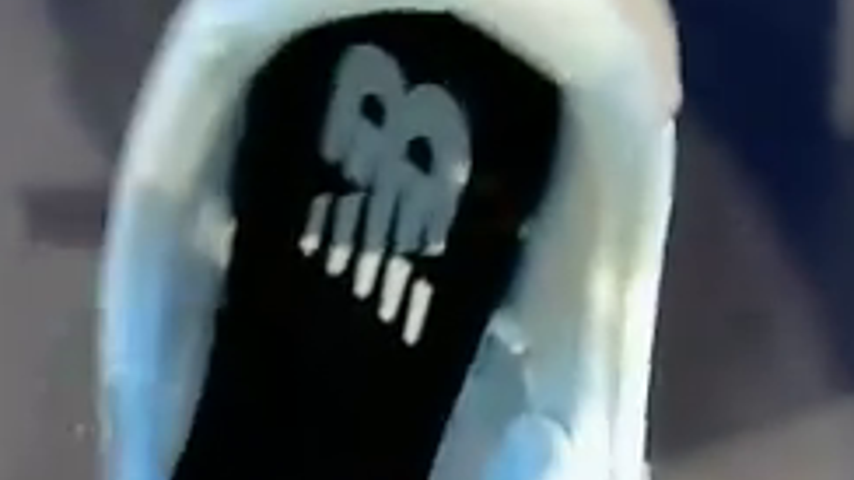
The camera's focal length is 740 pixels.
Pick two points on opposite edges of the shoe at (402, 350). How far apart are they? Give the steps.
Physical size: about 8.7 cm
Edges: (100, 326), (648, 371)
Size in the image = sqrt((648 - 100)^2 + (371 - 326)^2) = 550 px
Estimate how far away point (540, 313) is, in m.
0.13
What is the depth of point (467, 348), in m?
0.15
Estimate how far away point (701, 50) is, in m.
0.17
